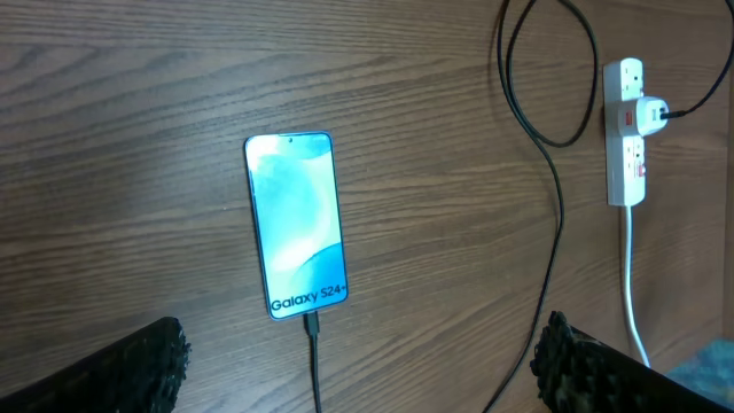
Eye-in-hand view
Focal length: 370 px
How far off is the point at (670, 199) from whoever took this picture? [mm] Somewhere near 639 mm.
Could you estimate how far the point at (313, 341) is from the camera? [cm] About 34.4 cm.
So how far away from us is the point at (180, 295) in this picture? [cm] 29.3 cm, roughly.
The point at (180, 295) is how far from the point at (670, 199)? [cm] I'd say 76.1 cm.
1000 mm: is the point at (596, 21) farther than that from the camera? No
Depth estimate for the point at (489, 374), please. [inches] 18.2 in, roughly.
